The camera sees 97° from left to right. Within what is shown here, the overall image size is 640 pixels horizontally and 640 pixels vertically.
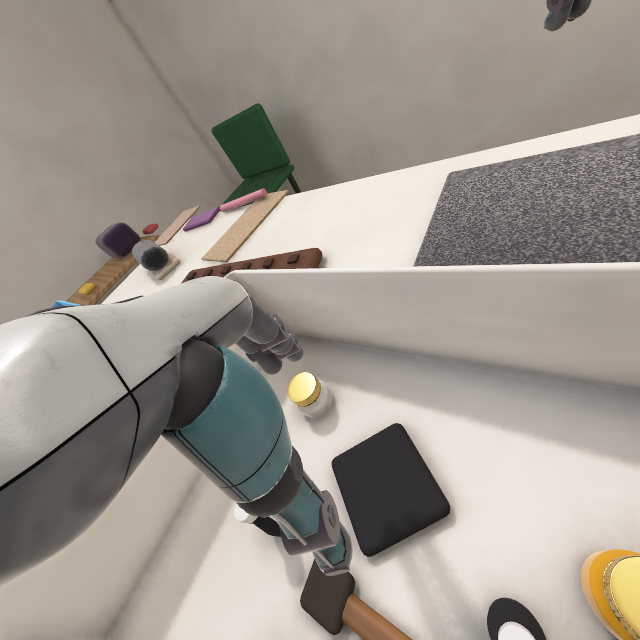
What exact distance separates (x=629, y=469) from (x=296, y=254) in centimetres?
63.6

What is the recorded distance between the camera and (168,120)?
2641 millimetres

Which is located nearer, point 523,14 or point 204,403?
point 204,403

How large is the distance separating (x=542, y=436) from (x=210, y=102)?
10.918ft

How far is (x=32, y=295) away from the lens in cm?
202.8

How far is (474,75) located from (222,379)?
237.1 centimetres

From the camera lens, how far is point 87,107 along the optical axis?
217.2 cm

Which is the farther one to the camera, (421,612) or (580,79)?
(580,79)

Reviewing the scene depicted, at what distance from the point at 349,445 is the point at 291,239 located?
25.41 inches

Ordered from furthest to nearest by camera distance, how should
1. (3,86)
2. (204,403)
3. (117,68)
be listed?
(117,68)
(3,86)
(204,403)

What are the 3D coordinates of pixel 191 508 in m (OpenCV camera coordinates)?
(-0.203, 0.298, 0.442)

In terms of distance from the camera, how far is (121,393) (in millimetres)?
66

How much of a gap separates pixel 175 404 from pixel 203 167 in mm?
3508

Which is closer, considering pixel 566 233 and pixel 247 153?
pixel 566 233

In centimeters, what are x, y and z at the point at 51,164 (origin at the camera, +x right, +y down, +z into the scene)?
(-195.8, -113.4, 204.3)

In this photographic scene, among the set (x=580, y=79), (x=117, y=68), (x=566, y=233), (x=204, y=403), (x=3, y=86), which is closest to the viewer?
(x=204, y=403)

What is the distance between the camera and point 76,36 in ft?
6.843

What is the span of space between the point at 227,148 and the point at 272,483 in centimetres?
285.6

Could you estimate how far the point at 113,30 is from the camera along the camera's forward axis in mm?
2255

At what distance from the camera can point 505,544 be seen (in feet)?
0.886

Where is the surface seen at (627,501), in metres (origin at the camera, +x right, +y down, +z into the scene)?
(0.278, 0.164, 0.253)

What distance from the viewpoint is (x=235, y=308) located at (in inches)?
5.13

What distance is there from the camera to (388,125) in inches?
82.33
